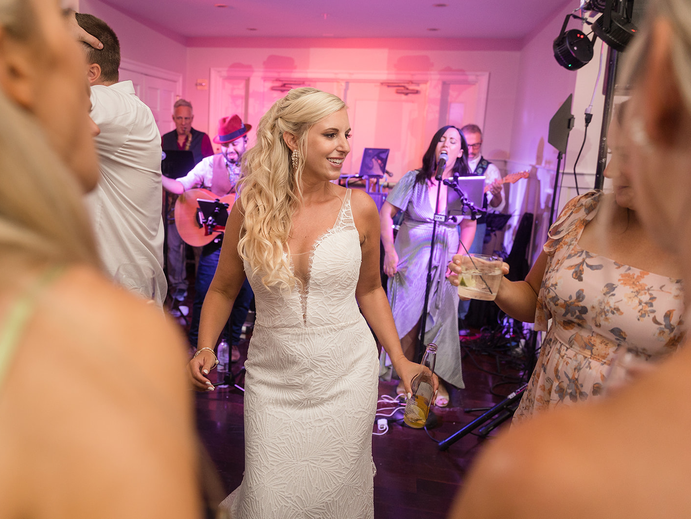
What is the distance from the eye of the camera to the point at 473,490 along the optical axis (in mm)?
442

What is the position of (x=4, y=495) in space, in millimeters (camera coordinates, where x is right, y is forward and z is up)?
(-259, 375, -179)

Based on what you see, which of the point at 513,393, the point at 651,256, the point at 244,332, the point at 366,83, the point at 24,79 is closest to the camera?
the point at 24,79

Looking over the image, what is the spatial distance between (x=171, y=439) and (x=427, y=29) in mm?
7889

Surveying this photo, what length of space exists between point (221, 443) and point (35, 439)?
2.89 metres

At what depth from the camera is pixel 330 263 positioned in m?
1.94

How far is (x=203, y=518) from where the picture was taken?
486mm

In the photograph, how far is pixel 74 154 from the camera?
0.51m

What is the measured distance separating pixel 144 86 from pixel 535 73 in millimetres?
5662

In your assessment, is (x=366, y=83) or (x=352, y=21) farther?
(x=366, y=83)

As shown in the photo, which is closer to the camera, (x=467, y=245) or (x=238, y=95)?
(x=467, y=245)

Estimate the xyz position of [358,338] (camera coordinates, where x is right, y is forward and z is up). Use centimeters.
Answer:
(5, 200, -32)

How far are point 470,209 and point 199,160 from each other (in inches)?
158

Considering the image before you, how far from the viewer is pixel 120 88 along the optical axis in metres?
2.26

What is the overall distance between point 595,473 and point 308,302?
62.0 inches

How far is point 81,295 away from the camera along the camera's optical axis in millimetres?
407

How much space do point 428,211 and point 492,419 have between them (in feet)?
5.29

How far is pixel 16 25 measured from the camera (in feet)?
1.35

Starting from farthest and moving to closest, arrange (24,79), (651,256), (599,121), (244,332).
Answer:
1. (244,332)
2. (599,121)
3. (651,256)
4. (24,79)

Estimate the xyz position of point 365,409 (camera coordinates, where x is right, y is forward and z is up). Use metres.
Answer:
(0.08, 1.90, -0.57)

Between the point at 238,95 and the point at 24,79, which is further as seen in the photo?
the point at 238,95

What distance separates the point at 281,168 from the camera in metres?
2.14

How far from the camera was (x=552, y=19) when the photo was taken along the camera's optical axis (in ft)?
19.1
